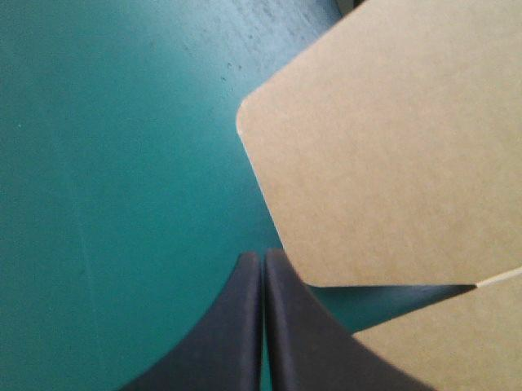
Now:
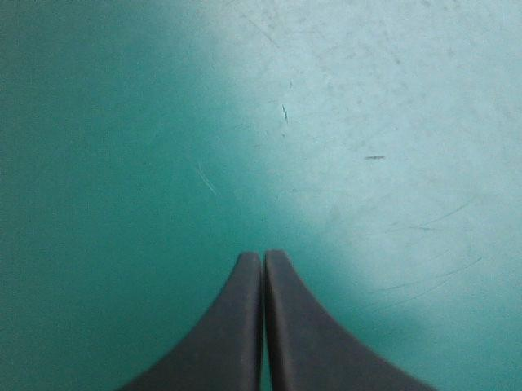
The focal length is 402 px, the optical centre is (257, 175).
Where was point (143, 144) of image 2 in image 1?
[215, 253]
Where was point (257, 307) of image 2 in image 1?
on the gripper
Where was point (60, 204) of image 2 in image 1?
[166, 303]
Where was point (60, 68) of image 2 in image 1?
[149, 208]
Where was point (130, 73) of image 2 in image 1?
[197, 204]
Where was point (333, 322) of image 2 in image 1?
on the gripper
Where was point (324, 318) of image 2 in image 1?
on the gripper
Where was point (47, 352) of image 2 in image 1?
out of view
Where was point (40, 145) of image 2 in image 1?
[145, 264]
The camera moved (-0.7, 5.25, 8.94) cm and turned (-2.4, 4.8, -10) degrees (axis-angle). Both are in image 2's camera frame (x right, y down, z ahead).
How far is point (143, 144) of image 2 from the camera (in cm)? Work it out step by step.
Match in image 1: (215, 253)
Lens distortion: small
Without the rotation = (215, 253) rotated by (2.4, -4.8, 10) degrees = (170, 225)
Shift in y = 225 - 144 = 81 px
Pixels from centre = 225 - 175 = 50 px
Depth = (focal length × move down - pixels from centre × move ahead) / shift = (402 × 5.25 - 50 × 8.94) / 81 = (2110.5 - 447) / 81 = 1663.5 / 81 = 20.5 cm
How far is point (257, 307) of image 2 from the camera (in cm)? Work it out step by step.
Match in image 1: it moves with the camera, so can't triangulate
Depth by eye ≈ 9.0 cm
